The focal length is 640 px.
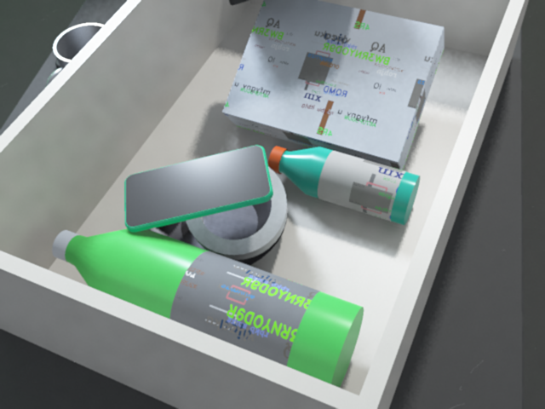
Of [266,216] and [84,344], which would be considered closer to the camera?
[84,344]

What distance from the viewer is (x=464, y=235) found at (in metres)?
0.697

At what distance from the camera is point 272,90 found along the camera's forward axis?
751 mm

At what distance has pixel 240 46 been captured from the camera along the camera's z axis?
912 millimetres

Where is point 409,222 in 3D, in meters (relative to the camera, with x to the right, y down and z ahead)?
(0.151, 0.020, 0.708)

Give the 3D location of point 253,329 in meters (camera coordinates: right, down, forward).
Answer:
(-0.016, 0.107, 0.549)

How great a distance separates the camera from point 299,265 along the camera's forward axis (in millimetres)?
683

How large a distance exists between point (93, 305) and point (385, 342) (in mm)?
215

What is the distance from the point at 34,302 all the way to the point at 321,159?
12.87 inches

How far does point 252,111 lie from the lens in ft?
2.470

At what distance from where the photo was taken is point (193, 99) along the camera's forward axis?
0.851 meters

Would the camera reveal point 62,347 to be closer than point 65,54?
Yes

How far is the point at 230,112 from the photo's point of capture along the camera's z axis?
760 millimetres

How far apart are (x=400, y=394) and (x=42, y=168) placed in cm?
41.0

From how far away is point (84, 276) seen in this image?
24.50 inches

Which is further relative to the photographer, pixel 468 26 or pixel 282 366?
pixel 468 26

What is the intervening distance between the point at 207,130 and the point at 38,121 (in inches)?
9.62
